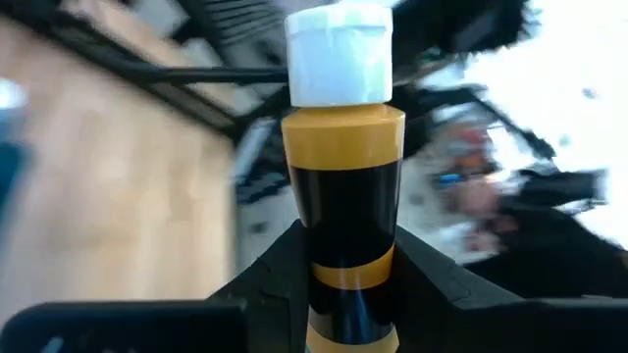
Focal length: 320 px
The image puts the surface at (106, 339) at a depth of four centimetres.
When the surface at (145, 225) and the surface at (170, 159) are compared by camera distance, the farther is the surface at (170, 159).
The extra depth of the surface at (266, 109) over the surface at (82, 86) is eighteen centimetres.
